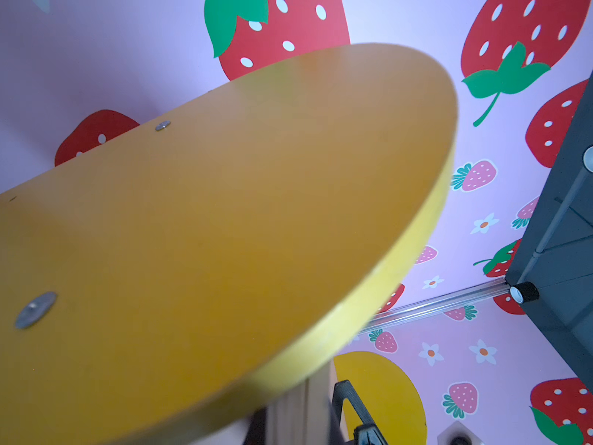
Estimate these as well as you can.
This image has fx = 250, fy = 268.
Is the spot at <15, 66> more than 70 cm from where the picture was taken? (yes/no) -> No
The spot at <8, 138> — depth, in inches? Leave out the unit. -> 13.5
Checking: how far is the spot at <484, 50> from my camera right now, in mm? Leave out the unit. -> 364
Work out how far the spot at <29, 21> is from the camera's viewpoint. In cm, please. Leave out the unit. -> 27.8
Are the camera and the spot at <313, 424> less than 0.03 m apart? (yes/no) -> No
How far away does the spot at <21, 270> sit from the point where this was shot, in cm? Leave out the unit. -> 9.0
